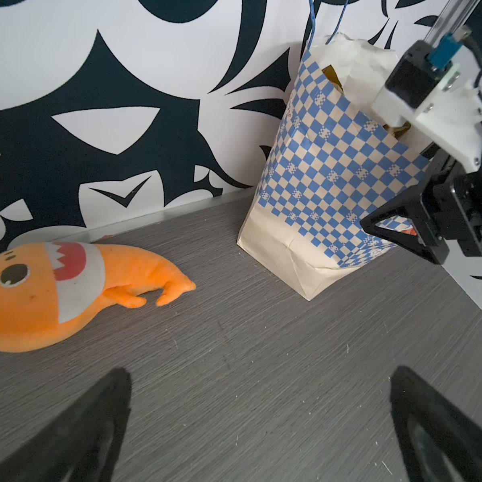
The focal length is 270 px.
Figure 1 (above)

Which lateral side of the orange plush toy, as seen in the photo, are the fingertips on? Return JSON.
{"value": "right"}

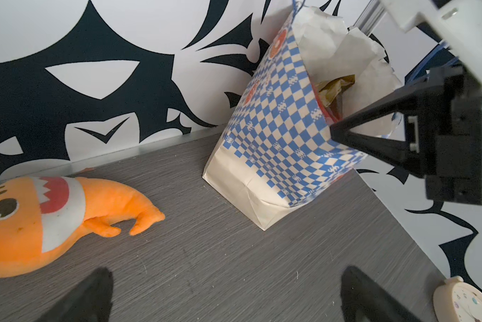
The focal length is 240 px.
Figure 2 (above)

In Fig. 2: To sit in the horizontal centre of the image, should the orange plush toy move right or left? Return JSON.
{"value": "right"}

